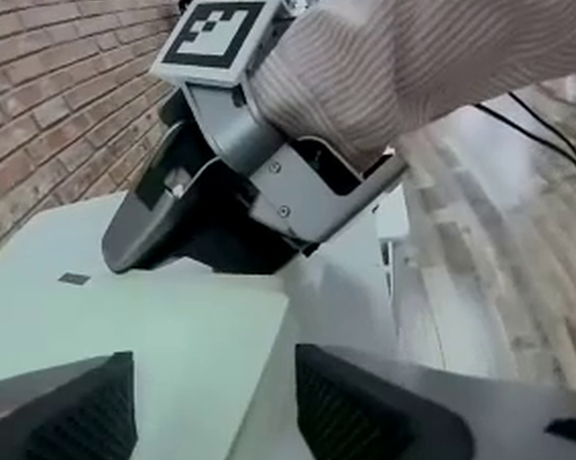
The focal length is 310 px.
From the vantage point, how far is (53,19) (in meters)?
0.523

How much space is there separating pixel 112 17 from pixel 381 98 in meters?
1.073

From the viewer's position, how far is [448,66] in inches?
5.20

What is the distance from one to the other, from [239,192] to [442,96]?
0.126 meters

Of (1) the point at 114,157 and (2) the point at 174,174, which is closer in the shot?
(2) the point at 174,174

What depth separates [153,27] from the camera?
1003mm

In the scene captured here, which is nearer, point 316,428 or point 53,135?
point 316,428

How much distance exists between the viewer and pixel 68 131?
1.913 ft

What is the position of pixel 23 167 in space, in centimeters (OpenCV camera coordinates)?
(-52.6, -11.6, 46.2)

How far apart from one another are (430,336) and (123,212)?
0.903m

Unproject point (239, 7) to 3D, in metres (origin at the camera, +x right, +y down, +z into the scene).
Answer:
(-0.022, -0.126, 0.146)

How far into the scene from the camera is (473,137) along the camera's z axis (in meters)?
1.632

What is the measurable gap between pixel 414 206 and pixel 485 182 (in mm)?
361

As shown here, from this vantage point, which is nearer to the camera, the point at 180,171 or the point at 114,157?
the point at 180,171

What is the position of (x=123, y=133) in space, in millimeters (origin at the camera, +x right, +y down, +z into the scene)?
(-481, -285, 788)

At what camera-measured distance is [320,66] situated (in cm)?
13.9

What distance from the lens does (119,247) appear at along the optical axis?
172mm

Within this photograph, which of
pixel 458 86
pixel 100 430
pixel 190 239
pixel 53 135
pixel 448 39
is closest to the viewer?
pixel 100 430

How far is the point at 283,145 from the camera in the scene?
153 mm

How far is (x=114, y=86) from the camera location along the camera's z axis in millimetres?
762

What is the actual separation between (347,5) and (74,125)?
0.738 m

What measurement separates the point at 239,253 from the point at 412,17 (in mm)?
166

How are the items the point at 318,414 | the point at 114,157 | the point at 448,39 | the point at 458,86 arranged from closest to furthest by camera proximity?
the point at 318,414 → the point at 448,39 → the point at 458,86 → the point at 114,157
